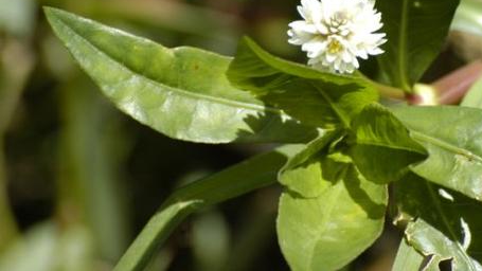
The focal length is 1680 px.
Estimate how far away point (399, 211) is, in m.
0.249
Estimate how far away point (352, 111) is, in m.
0.251
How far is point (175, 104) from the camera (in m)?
0.249
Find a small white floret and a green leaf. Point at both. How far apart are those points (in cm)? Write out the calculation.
Small white floret: at (337, 29), depth ≈ 24.5 cm
Green leaf: at (172, 86), depth ≈ 24.9 cm
Difference in the image plane ≈ 2.6 cm
Depth difference = 24.9 - 24.5 = 0.4 cm
Straight-line distance = √(difference in the image plane² + depth difference²) = √(2.6² + 0.4²) = 2.6 cm
